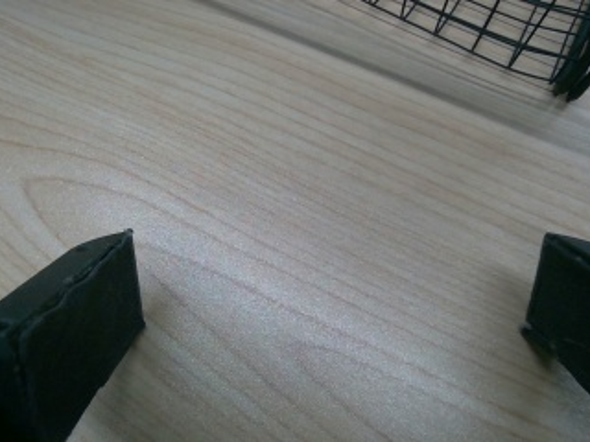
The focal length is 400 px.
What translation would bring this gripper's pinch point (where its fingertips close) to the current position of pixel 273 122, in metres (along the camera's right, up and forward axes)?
(-0.016, 0.037, 0.011)

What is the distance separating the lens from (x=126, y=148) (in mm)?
119

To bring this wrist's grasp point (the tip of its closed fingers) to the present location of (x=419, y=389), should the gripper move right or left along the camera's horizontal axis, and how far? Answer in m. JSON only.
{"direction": "right", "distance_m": 0.018}

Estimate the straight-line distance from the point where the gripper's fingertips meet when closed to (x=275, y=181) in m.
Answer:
0.023

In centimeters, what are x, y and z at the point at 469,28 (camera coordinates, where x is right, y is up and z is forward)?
(6.2, 6.9, 14.2)

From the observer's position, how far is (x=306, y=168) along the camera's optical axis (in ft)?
0.379

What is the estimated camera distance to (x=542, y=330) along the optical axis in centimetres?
8.7

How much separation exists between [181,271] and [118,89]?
0.069 metres

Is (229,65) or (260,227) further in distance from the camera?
(229,65)

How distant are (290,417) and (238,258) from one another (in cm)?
3.9

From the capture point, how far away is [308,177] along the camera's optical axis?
0.114 metres

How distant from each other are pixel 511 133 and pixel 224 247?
0.092 meters

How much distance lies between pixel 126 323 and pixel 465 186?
0.093m

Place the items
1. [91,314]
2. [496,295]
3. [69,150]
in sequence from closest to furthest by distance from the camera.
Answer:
[91,314], [496,295], [69,150]

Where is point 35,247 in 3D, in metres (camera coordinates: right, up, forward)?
(-0.068, -0.007, 0.105)

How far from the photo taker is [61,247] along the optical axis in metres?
0.105

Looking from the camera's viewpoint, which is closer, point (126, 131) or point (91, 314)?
point (91, 314)

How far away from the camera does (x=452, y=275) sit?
10.1cm

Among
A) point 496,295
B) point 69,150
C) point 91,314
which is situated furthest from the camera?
point 69,150

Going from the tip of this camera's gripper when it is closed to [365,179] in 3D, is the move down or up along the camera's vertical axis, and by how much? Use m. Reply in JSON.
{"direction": "up", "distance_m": 0.018}

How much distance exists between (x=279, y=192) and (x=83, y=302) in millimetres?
60

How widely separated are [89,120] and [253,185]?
2.25 inches

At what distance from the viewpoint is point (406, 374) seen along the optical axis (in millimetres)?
91

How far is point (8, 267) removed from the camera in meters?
0.103

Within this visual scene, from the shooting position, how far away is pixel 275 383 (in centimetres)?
9.0

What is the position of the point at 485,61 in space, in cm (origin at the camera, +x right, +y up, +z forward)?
(6.5, 5.4, 13.5)
